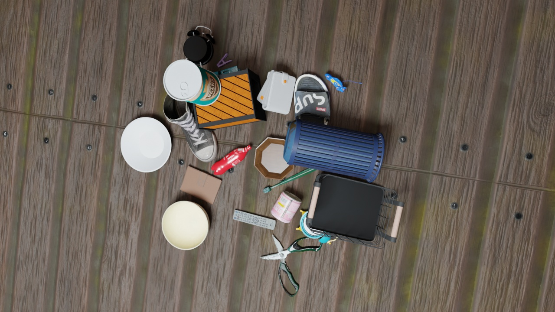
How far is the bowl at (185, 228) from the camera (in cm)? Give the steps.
Opposite edges: (185, 200), (185, 250)
Actual span across the view ≈ 15.6 cm
Apparent span = 250 - 200 = 50 px
Focal length ≈ 400 px
Distance = focal length · actual span / apparent span = 400 · 15.6 / 50 = 124.8 cm
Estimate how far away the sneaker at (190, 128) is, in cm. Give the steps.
Opposite edges: (166, 95), (214, 158)
Actual span across the view ≈ 24.1 cm
Apparent span = √((214 - 166)² + (158 - 95)²) = 79 px
Distance = focal length · actual span / apparent span = 400 · 24.1 / 79 = 122.0 cm
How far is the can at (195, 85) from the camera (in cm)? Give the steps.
Opposite edges: (162, 82), (220, 82)
Actual span across the view ≈ 15.0 cm
Apparent span = 220 - 162 = 58 px
Distance = focal length · actual span / apparent span = 400 · 15.0 / 58 = 103.4 cm
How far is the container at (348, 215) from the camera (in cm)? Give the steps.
Opposite edges: (310, 198), (400, 220)
Actual span across the view ≈ 25.3 cm
Apparent span = √((400 - 310)² + (220 - 198)²) = 93 px
Distance = focal length · actual span / apparent span = 400 · 25.3 / 93 = 108.8 cm
